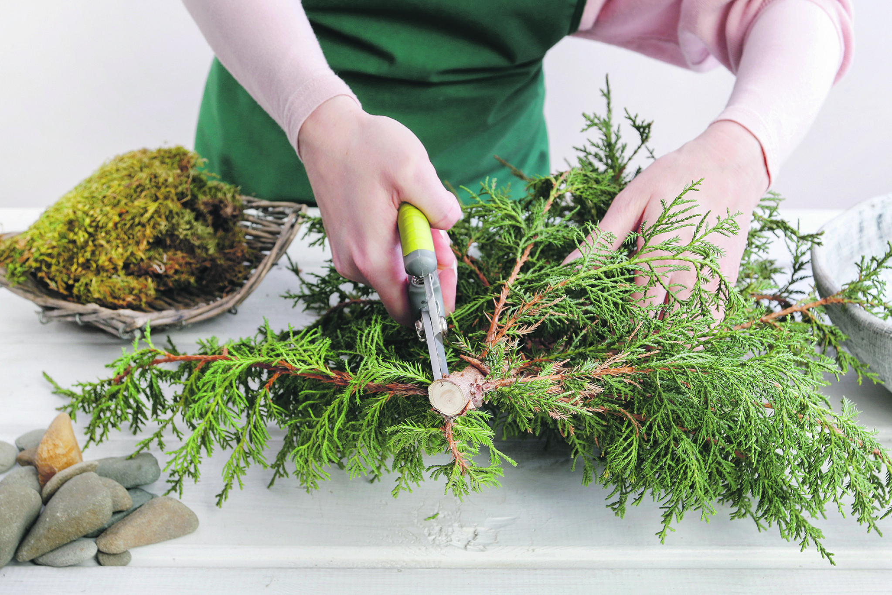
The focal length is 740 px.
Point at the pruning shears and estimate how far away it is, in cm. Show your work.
Position in the image: (423, 284)
Endpoints: (408, 202), (441, 377)
Apparent size = sqrt((441 - 408)^2 + (377 - 202)^2) = 178 px
Physical size ≈ 12.8 cm
Distance from the camera = focal length * physical size / apparent size = 740 * 12.8 / 178 = 53.2 cm
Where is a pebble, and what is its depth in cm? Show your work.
Position in the image: (149, 525)
Endpoints: (96, 544), (192, 511)
Apparent size = sqrt((192 - 96)^2 + (544 - 511)^2) = 102 px
Physical size ≈ 7.8 cm
Distance from the camera = focal length * physical size / apparent size = 740 * 7.8 / 102 = 56.6 cm
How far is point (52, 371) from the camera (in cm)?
74.7
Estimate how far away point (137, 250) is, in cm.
77.5
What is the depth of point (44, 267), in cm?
76.8
